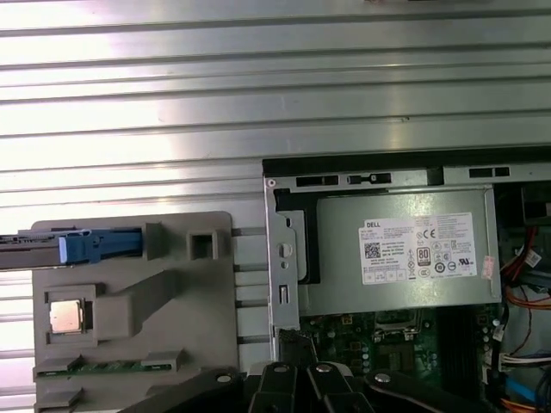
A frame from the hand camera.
Input: Tapping the processor chip at (68,316) on its right edge sends it which way, toward the centre or away from the centre of the image?
Output: away from the centre
Input: Pulling a blind down over this picture from the top, which disappears first: the processor chip at (68,316) or the disk at (99,245)?
Output: the disk
Input: If the image were displayed upside down on a monitor, which of the disk at (99,245) or the processor chip at (68,316) would a viewer see further down the screen?
Output: the disk
Input: Measuring sideways from the processor chip at (68,316), which edge of the frame, right or left, could a ruler reach only in the longest distance?
Output: right
